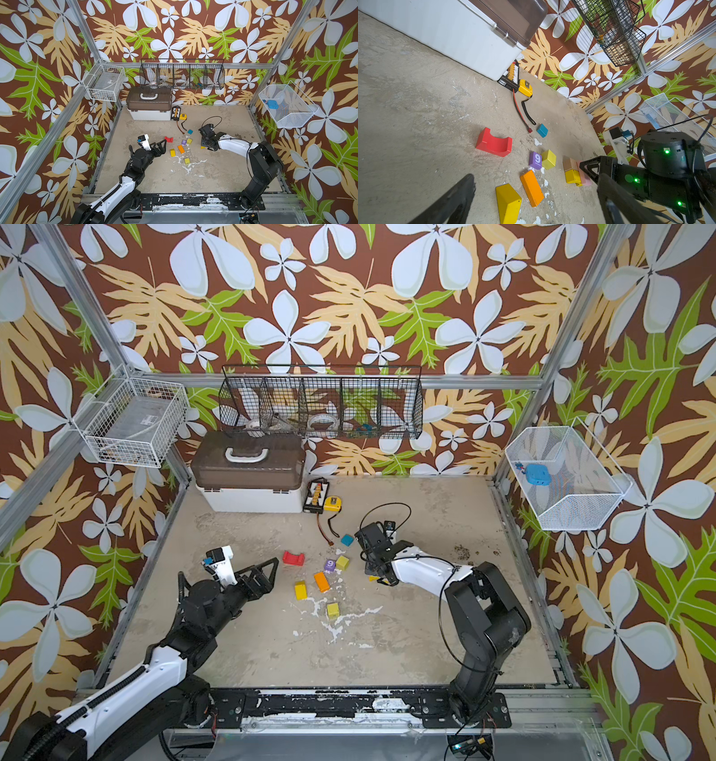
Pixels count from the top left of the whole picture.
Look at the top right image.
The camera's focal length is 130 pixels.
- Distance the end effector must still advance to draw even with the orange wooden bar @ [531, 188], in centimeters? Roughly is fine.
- The gripper's remaining advance to be level with the orange wooden bar @ [531, 188] is 10 centimeters.
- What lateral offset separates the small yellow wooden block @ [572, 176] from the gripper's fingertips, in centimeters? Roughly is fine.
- To line the gripper up with the small yellow wooden block @ [572, 176], it needs to move 10 centimeters right.
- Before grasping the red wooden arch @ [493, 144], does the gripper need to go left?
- Yes
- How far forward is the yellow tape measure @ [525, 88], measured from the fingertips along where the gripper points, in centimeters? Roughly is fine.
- Only counting the approach direction, the yellow tape measure @ [525, 88] is forward of the fingertip plane by 35 centimeters.
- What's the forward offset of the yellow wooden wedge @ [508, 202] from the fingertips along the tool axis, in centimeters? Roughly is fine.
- Moving straight along its axis, the tool tip reaches the level of the yellow wooden wedge @ [508, 202] after 6 centimeters.
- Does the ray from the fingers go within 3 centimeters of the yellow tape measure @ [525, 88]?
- No
